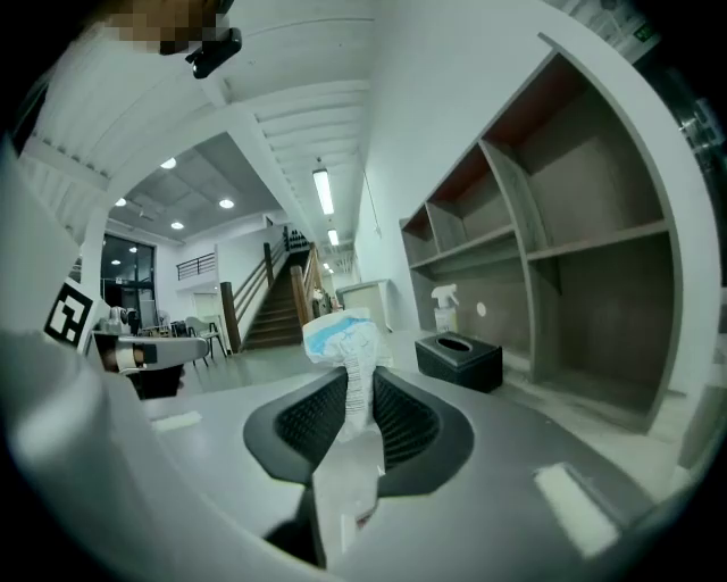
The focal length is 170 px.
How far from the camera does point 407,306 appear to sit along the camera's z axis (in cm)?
142.7

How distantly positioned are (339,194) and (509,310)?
10.503 feet

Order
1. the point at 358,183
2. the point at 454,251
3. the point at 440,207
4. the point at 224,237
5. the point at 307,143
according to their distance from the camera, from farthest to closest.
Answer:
1. the point at 224,237
2. the point at 358,183
3. the point at 307,143
4. the point at 440,207
5. the point at 454,251

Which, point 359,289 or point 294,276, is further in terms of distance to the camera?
point 294,276

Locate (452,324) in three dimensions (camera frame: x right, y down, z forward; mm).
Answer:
(271, 118, 486)

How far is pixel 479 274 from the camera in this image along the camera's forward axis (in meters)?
0.527

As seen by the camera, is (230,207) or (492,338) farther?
(230,207)

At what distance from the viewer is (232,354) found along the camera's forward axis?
244.7 centimetres

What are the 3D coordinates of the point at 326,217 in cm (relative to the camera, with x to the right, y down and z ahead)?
(-86.8, -157.3, 372.5)

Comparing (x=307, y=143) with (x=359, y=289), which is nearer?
(x=359, y=289)

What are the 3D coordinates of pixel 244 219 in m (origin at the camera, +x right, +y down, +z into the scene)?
(-5.043, -2.795, 6.102)

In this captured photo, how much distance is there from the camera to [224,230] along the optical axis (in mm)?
5958

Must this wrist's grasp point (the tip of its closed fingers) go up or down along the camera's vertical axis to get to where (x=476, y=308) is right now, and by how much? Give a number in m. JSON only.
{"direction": "down", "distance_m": 0.031}

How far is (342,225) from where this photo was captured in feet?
14.242

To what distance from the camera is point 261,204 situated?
602.0 centimetres

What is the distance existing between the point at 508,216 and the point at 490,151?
0.192 metres

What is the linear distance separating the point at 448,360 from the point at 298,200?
3.317 metres

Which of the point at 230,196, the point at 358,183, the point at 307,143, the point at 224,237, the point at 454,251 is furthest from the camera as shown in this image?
the point at 224,237

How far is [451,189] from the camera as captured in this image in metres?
0.485

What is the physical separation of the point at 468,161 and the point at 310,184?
2.751 meters

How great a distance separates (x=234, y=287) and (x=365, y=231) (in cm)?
273.5

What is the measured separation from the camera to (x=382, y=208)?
5.120ft

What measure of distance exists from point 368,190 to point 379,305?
139.1 cm

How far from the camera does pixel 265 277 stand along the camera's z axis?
13.251 feet

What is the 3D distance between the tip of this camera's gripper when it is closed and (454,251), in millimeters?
477

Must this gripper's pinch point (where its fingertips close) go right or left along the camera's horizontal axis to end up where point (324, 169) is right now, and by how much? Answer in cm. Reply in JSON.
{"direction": "left", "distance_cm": 48.2}

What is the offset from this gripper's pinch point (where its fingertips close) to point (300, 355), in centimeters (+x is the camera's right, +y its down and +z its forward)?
(-81.2, 83.1, 192.5)
